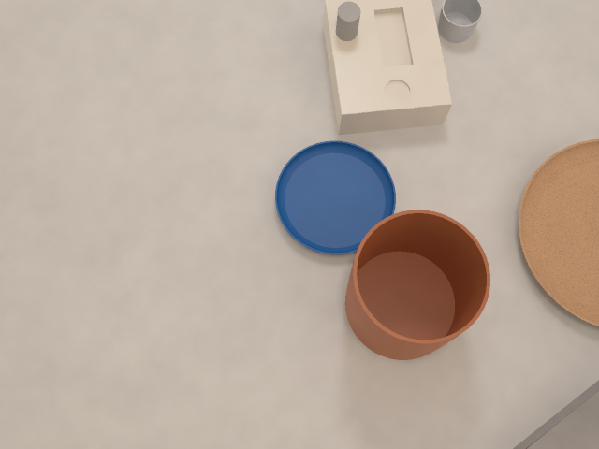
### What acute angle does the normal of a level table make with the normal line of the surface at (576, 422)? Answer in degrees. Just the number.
0

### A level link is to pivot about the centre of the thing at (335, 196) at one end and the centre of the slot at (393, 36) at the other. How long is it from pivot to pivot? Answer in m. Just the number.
0.21

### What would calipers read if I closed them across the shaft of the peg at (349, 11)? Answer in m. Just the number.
0.03

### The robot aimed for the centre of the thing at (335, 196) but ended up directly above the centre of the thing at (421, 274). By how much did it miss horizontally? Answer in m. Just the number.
0.15

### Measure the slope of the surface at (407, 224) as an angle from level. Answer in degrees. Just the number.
90

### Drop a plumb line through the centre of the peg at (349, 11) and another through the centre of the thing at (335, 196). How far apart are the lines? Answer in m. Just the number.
0.20

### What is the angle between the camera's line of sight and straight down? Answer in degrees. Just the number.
18

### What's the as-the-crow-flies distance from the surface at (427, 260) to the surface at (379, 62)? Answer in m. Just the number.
0.25

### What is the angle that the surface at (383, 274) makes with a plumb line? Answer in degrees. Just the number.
90

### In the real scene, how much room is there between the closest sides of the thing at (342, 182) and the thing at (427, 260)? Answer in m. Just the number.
0.01

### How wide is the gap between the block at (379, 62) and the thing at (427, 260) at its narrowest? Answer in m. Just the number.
0.16

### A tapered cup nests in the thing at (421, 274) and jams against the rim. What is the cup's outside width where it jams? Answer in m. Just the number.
0.13

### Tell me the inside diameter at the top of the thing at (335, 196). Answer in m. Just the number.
0.14

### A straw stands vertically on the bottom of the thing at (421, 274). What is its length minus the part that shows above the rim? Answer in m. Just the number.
0.14

